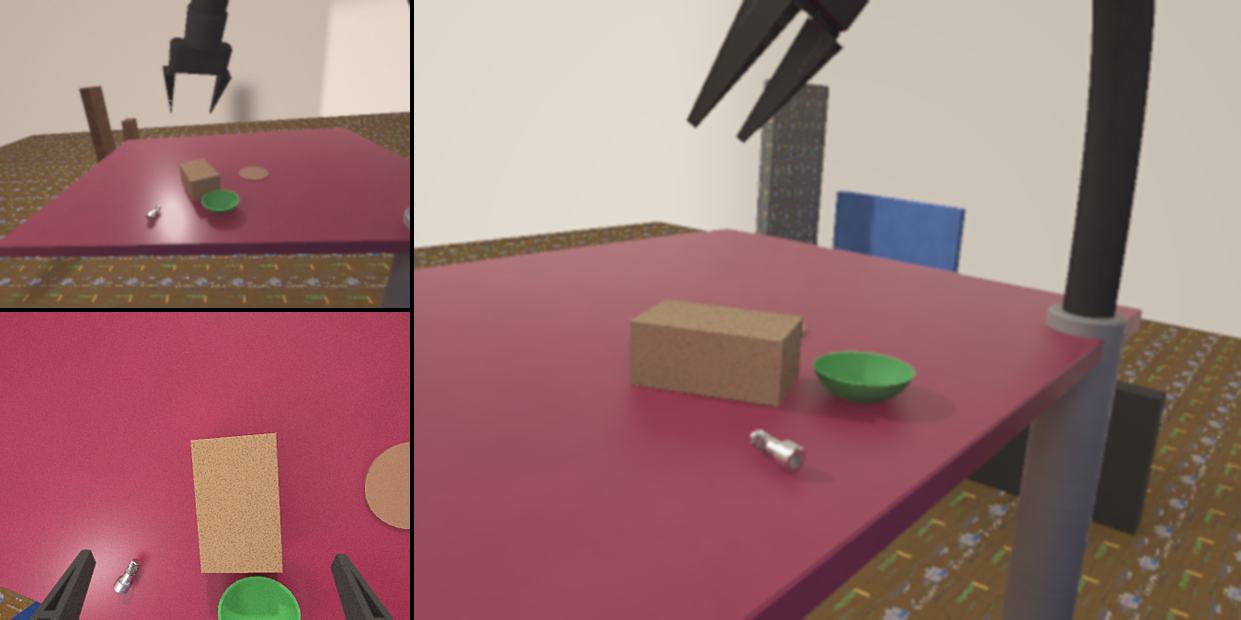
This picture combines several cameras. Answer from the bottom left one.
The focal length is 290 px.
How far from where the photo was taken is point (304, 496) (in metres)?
0.30

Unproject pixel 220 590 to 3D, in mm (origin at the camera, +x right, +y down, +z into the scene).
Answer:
(17, 142, 323)

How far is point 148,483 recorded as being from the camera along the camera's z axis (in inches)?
12.98

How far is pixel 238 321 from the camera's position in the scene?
0.30 m

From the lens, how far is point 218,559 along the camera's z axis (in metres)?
0.27

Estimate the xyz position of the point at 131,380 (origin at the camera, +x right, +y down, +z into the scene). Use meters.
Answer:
(-0.080, -0.092, 0.326)

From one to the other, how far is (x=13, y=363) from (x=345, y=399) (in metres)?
0.37

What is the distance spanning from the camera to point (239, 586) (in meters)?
0.31

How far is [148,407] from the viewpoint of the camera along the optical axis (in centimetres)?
32.4

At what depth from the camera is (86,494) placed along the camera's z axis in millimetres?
343

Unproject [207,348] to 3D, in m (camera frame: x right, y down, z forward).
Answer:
(0.002, -0.121, 0.311)

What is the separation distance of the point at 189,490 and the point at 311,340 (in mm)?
194

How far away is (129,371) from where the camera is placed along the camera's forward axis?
1.068 ft

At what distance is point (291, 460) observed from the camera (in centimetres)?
30.3
